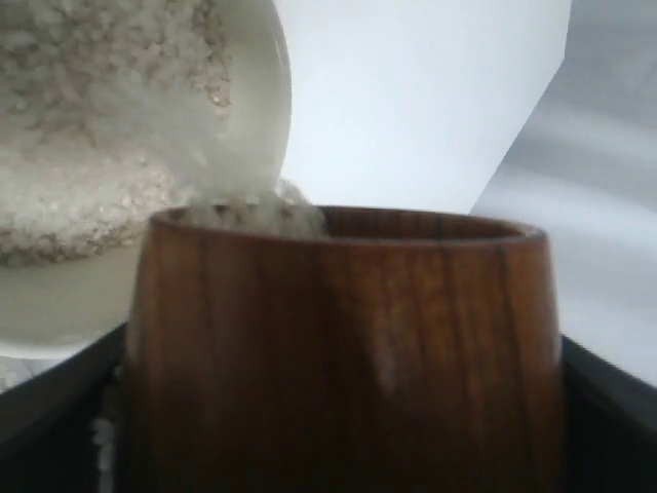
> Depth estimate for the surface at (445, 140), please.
~45.7 centimetres.
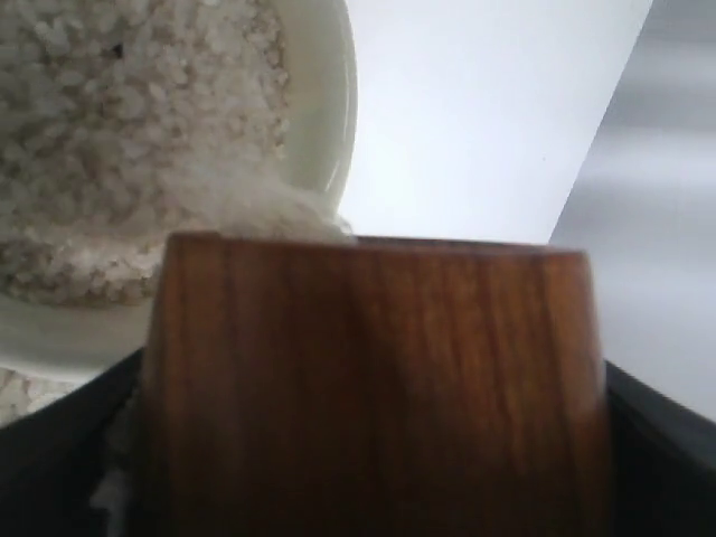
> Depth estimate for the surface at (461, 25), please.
~31.6 centimetres.
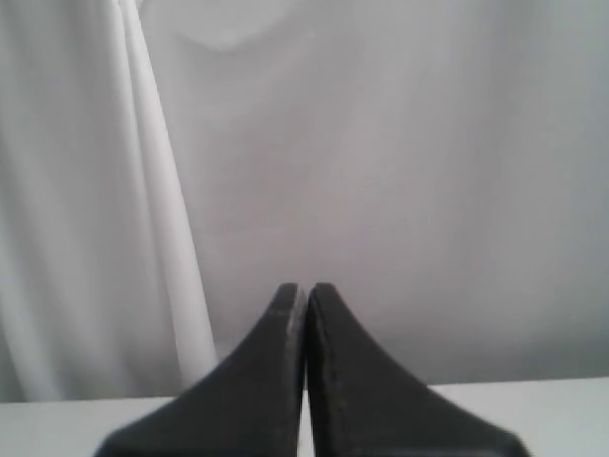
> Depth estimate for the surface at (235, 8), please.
~67.9 centimetres.
